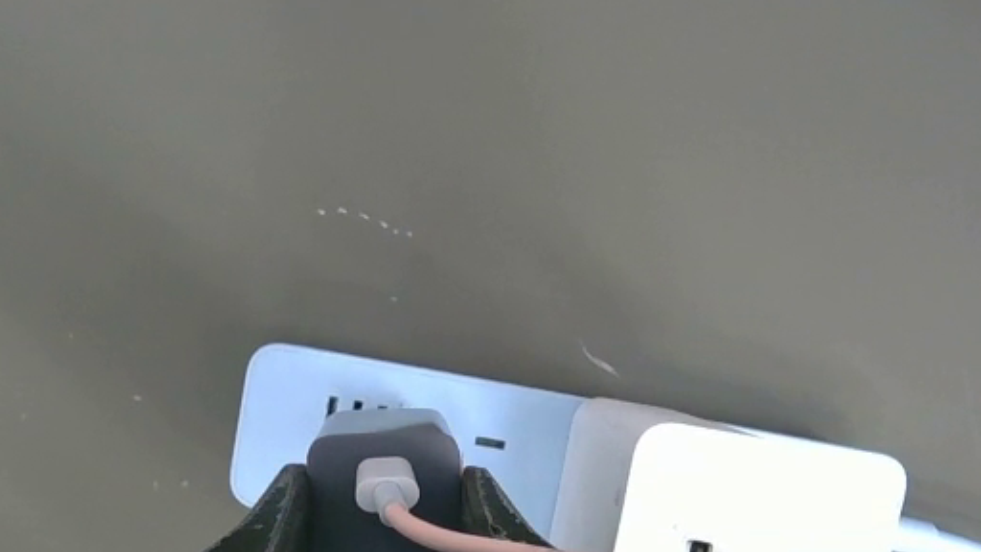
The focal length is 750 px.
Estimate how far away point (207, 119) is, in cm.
21.6
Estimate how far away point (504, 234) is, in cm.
21.7
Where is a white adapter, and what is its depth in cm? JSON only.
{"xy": [665, 489], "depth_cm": 13.8}
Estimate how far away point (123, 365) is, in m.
0.221
